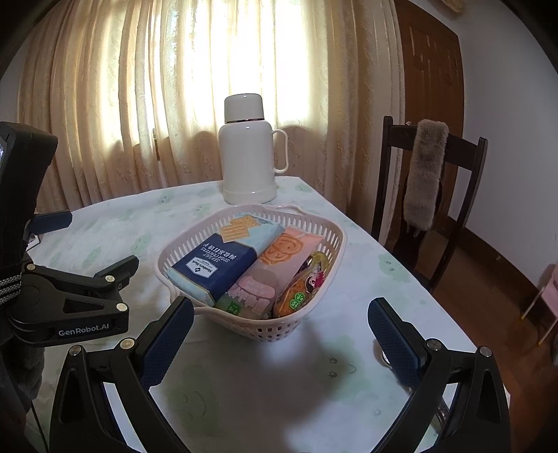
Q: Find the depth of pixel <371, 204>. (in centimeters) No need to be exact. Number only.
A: 116
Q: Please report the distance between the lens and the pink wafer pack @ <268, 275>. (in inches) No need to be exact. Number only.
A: 7
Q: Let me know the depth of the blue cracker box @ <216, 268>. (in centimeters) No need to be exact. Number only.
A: 17
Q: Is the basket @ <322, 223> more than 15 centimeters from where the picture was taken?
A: yep
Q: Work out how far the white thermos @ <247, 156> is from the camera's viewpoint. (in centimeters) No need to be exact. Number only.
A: 42
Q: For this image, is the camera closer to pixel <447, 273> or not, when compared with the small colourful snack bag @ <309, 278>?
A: nope
